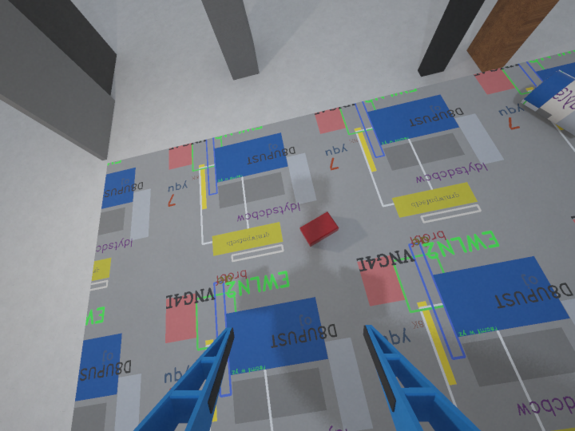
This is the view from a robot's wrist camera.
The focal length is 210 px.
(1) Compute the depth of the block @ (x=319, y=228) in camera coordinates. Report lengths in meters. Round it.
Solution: 0.21
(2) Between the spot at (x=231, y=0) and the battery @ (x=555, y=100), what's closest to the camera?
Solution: battery @ (x=555, y=100)
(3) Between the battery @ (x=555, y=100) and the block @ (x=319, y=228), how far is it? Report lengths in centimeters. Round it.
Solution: 26
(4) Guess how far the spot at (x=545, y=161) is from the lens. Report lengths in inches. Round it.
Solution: 8
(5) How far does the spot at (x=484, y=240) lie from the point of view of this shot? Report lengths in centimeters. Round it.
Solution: 20
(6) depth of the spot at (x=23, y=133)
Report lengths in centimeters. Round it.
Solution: 162
